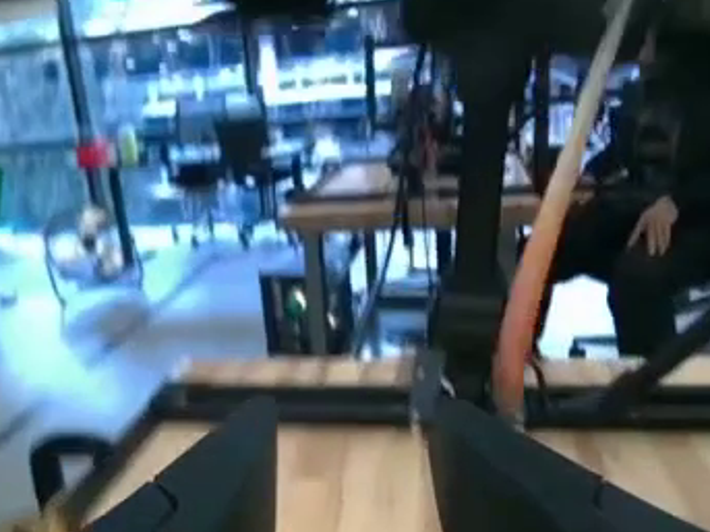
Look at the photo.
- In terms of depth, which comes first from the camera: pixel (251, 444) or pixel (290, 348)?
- pixel (251, 444)
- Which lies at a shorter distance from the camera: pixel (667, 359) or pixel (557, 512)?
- Pixel (557, 512) is closer to the camera.
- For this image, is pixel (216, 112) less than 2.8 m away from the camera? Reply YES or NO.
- NO.
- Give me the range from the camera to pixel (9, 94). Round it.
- Looks like 4.7 m.
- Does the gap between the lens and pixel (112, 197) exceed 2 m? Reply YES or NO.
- YES.
